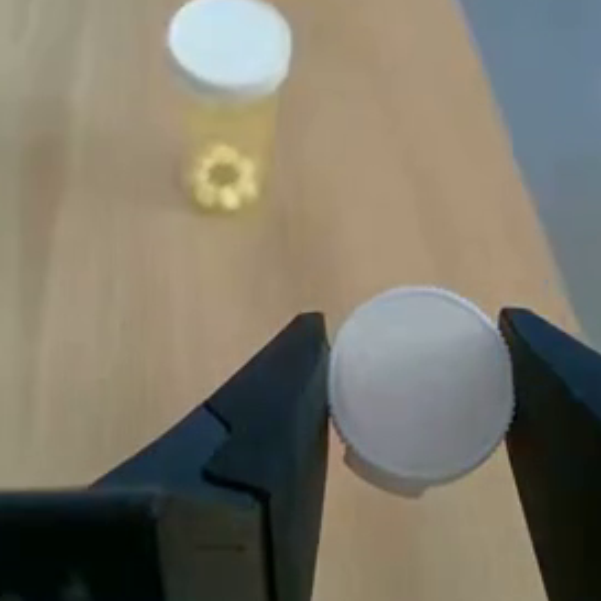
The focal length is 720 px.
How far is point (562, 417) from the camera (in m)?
0.08
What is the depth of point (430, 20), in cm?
25.2
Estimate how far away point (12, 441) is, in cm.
16.5
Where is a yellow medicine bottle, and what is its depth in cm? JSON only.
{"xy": [232, 38], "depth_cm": 15.3}
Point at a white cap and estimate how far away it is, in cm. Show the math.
Position in the image: (421, 368)
Edges: (391, 292), (450, 481)
Apparent size = √((450 − 391)² + (481 − 292)²) = 198 px
True size ≈ 2.6 cm
Depth = focal length × true size ÷ apparent size = 720 × 2.6 ÷ 198 = 9.5 cm
